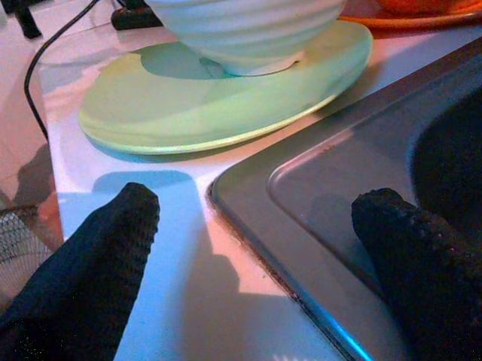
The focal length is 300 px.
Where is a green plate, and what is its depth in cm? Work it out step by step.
Pixel: (163, 99)
Endpoints: (80, 110), (360, 74)
Apparent size = sqrt((360 - 80)**2 + (110 - 74)**2) = 282 px
True size ~ 19.7 cm
Distance = focal length * true size / apparent size = 300 * 19.7 / 282 = 21.0 cm
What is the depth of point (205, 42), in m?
0.197
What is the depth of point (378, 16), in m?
0.283
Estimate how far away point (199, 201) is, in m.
0.146
